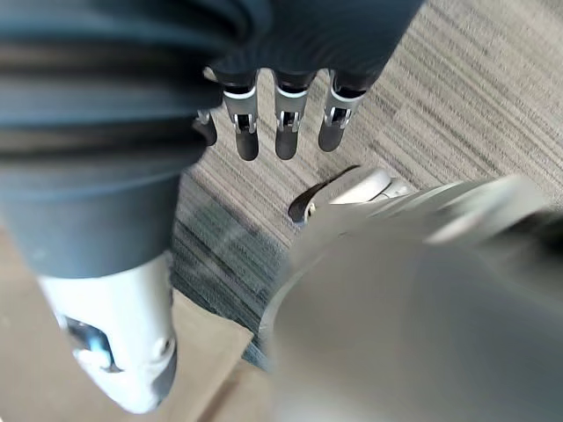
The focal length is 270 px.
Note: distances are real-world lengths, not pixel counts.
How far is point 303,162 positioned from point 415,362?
50.2 cm

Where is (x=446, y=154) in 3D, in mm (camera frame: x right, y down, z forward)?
(331, -130, 511)

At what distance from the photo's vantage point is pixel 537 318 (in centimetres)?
8.1

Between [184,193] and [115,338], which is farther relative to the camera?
[184,193]

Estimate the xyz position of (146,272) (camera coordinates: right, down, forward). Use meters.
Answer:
(-0.029, 0.011, 0.060)

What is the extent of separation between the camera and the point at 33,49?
36 mm

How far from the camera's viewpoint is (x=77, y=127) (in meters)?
0.044

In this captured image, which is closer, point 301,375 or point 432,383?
point 432,383

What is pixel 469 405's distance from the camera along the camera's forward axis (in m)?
0.073

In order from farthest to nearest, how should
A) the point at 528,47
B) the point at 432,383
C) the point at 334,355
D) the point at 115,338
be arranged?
1. the point at 528,47
2. the point at 334,355
3. the point at 432,383
4. the point at 115,338

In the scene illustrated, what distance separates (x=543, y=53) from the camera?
0.454 m

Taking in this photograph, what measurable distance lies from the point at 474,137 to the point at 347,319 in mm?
551

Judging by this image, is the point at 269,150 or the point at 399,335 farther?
the point at 269,150

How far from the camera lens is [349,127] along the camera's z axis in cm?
53.5

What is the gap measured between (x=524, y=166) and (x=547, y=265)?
0.554m

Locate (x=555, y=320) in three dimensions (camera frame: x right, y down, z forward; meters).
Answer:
(0.085, 0.030, 0.078)

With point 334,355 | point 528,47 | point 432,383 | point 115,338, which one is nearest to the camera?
point 115,338

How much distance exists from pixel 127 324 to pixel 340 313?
90 millimetres

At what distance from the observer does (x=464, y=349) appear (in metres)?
0.085

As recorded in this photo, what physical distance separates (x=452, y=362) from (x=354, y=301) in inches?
1.74

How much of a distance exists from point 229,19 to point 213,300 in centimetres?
62.3

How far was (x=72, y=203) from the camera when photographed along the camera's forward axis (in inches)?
1.85

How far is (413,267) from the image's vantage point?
11.9 cm
